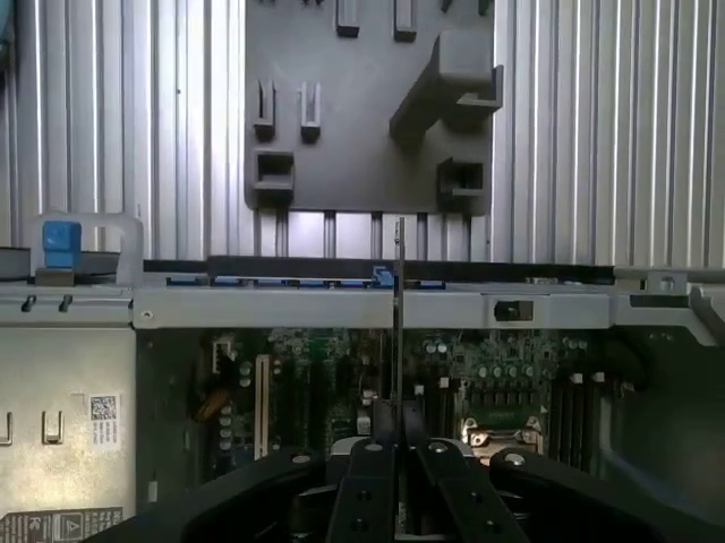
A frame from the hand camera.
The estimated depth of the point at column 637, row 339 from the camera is 34.5 cm.
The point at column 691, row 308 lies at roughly 24.5 cm from the camera.
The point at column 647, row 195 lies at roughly 40.7 cm from the camera.
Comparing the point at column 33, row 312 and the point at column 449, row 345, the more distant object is the point at column 449, row 345.
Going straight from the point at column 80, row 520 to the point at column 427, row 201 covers 30.5 cm.
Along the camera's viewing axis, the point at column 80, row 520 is 19.1 cm out.
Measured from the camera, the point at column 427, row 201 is 37.4 cm away.
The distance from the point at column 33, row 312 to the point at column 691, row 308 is 32.3 cm.
